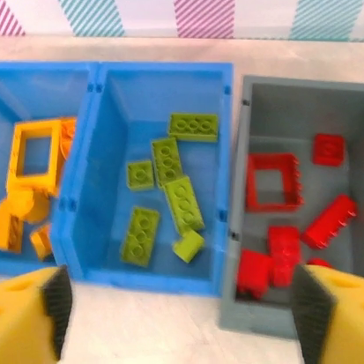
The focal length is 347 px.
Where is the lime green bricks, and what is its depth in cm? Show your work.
Pixel: (180, 200)
Edge pixels: (175, 180), (191, 229)
Apparent span = sqrt((191 - 175)^2 + (229 - 180)^2) = 52 px
True span: about 6.0 cm
Depth = focal length * true span / apparent span = 347 * 6.0 / 52 = 40.0 cm
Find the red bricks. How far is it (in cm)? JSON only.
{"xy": [285, 244], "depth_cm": 37.9}
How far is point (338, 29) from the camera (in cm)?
51.4
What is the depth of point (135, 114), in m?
0.471
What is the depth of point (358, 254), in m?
0.364
